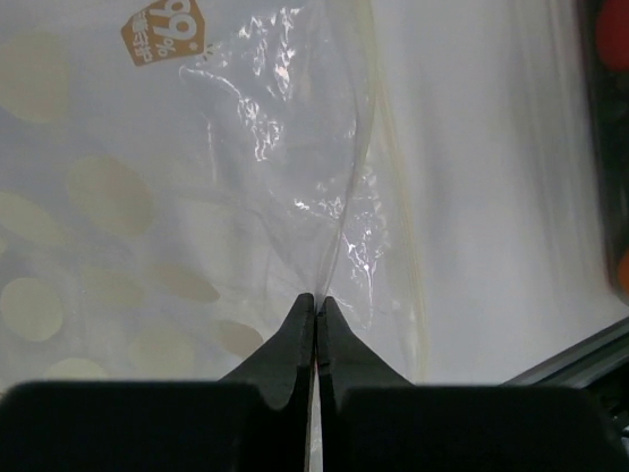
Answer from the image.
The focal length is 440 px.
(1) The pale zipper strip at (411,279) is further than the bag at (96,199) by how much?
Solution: About 9.3 centimeters
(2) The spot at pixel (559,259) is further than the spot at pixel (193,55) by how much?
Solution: About 14.2 centimeters
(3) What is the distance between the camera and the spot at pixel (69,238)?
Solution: About 25.5 centimeters
